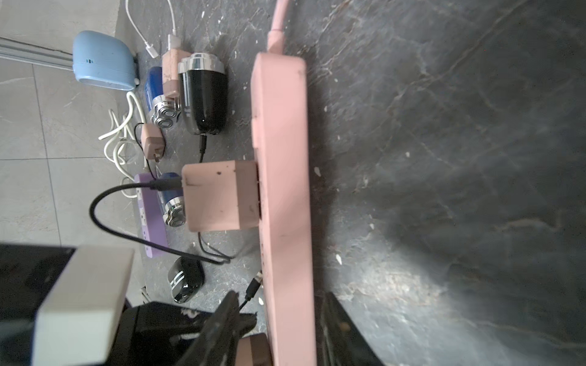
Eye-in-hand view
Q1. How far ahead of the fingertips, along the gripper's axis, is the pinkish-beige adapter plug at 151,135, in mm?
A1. Roughly 281 mm.

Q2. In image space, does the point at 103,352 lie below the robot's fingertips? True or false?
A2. True.

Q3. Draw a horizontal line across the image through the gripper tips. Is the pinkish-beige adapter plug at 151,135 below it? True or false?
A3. False.

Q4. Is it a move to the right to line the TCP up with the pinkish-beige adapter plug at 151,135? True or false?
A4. false

